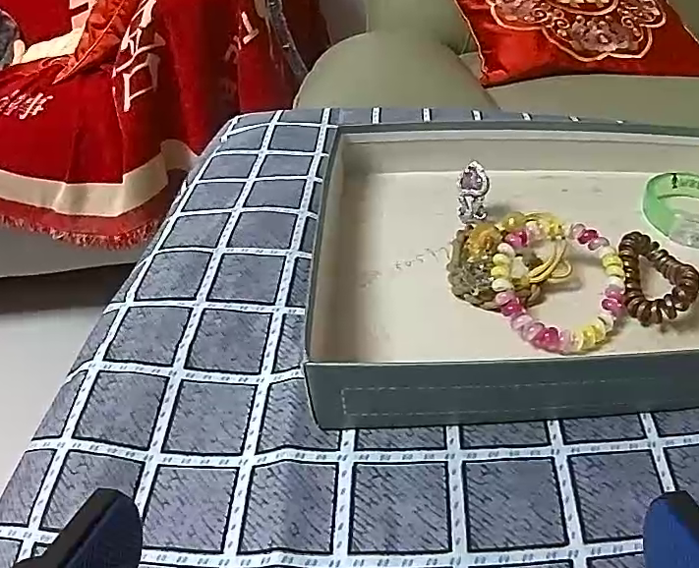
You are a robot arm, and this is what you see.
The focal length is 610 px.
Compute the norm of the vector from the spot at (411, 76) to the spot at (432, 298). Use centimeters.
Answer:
Looks like 53.2 cm.
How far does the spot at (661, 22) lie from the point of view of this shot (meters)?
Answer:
It's roughly 0.844 m from the lens.
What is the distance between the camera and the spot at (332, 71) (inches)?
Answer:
I'd say 29.9 in.
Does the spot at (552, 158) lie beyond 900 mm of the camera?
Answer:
No
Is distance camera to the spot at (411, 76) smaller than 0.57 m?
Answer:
No
